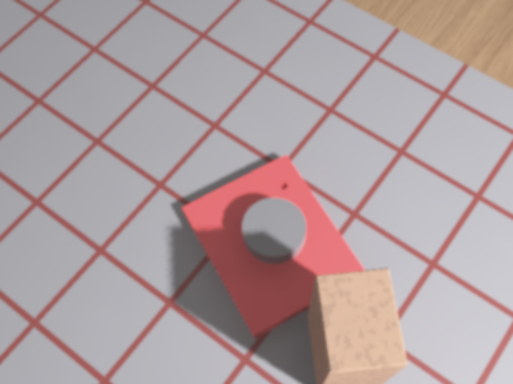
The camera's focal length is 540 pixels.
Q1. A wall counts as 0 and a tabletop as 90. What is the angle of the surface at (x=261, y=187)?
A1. 90°

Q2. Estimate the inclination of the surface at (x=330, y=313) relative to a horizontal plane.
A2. 1°

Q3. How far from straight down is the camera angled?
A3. 28°

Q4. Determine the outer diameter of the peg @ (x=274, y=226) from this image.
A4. 4 centimeters

